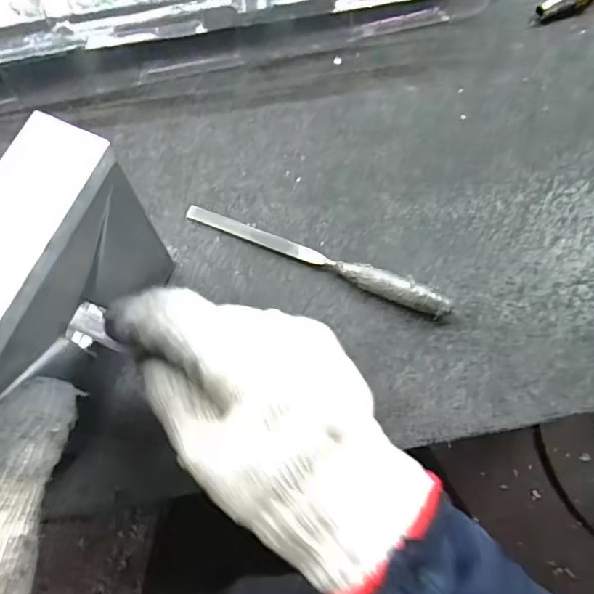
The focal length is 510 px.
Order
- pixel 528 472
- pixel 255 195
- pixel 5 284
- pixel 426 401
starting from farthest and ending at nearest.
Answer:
pixel 528 472 > pixel 255 195 > pixel 426 401 > pixel 5 284

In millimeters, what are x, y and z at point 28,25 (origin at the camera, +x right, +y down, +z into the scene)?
(-175, -177, 332)

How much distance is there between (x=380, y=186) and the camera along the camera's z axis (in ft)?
1.12

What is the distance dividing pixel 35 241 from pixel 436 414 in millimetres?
229

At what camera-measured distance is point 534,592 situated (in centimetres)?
22.4

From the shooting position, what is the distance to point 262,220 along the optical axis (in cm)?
33.7

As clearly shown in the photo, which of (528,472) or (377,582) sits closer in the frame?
(377,582)

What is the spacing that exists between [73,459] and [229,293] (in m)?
0.13

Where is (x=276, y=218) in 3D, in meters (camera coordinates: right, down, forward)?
(-0.014, -0.052, 0.337)

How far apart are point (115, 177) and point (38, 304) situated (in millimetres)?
60

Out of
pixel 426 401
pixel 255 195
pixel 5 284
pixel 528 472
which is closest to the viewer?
pixel 5 284

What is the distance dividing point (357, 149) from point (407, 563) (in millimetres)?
258

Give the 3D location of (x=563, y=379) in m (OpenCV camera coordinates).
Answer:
(0.160, 0.049, 0.305)

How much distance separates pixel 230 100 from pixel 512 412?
281 millimetres

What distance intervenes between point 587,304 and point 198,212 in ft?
0.84

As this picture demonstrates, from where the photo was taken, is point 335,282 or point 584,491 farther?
point 584,491

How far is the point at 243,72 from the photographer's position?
0.37 meters

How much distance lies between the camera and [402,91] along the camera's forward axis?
1.209ft

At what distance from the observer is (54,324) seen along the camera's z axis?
0.22 m

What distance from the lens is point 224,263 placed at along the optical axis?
0.33m

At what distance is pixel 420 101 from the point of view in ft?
1.20

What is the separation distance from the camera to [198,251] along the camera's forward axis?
0.33 m

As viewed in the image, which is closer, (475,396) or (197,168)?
(475,396)
